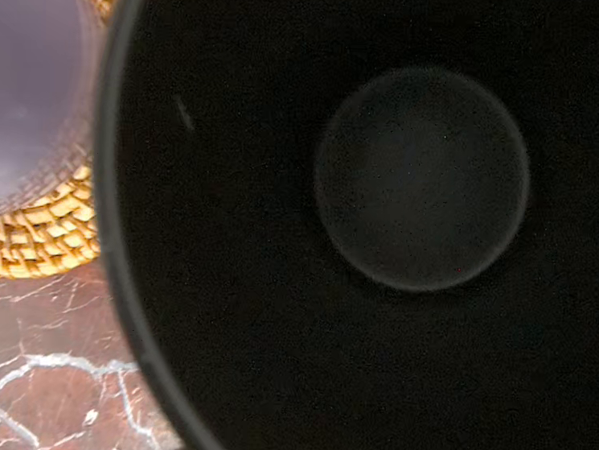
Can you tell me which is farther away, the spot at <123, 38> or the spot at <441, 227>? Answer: the spot at <441, 227>
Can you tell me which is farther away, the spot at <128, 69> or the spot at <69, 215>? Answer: the spot at <69, 215>
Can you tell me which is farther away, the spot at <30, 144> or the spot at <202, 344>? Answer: the spot at <30, 144>
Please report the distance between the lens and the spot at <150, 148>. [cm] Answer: 6.8 centimetres
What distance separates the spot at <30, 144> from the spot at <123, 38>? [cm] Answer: 8.6 centimetres
